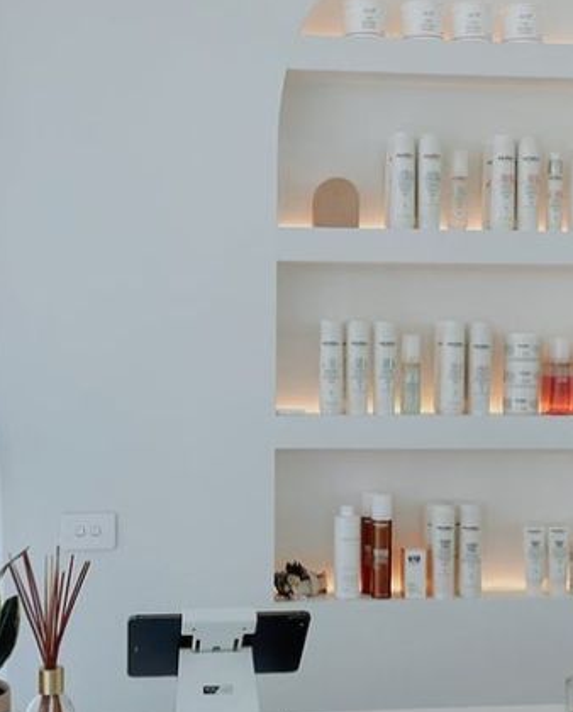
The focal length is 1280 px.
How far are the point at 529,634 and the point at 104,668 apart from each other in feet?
3.15

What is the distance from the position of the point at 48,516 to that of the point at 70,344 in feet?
1.21

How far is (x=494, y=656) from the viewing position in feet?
9.39

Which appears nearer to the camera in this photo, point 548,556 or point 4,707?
point 4,707

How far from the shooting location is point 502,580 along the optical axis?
3019 millimetres

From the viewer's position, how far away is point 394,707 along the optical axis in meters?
2.83

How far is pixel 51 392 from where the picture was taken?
2.73 metres

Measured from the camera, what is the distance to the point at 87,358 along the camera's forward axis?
2.74 metres

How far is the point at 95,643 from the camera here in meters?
2.74

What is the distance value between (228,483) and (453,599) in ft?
1.90

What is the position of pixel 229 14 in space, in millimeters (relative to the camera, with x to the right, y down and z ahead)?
(-121, -725, 2765)

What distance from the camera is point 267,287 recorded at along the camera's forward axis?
278 centimetres

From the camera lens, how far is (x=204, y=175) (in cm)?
276

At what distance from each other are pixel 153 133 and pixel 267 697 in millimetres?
1255

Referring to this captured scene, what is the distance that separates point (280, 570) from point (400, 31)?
1271mm

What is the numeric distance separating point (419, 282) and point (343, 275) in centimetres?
18

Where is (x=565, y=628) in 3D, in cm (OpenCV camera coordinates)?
(64, 62, 288)

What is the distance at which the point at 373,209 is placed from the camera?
9.84ft

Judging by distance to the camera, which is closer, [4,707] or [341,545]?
[4,707]

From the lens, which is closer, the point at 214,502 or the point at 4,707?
the point at 4,707

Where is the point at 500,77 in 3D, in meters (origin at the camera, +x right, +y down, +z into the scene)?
(0.48, -0.62, 2.88)
